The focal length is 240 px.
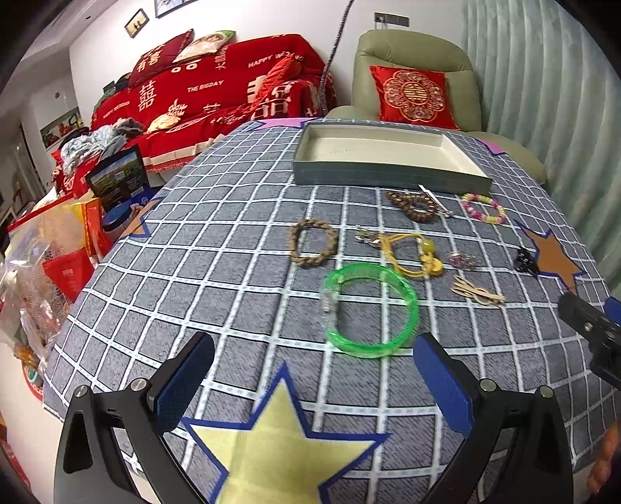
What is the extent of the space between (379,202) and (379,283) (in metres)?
0.121

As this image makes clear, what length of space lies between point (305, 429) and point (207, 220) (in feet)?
0.804

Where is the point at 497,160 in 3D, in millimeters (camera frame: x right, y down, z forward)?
(450, -256, 414)

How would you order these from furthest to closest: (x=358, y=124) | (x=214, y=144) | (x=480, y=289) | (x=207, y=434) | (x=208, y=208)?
(x=214, y=144), (x=358, y=124), (x=208, y=208), (x=480, y=289), (x=207, y=434)

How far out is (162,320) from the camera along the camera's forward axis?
0.178m

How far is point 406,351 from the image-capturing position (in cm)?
15.3

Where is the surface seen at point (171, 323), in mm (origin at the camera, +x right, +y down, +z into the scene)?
(-121, 50, 175)

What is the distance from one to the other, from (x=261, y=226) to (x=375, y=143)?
1.016 feet

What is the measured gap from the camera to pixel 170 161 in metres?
1.103

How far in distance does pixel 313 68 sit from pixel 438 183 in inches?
60.60

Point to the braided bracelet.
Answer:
(313, 242)

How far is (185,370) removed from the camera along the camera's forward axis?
7.7 cm

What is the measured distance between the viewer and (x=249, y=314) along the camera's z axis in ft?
0.591

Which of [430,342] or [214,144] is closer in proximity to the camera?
[430,342]

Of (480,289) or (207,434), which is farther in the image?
(480,289)

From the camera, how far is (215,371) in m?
0.147

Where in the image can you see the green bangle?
(371, 310)

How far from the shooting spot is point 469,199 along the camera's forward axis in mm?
275

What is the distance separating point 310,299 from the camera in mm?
188
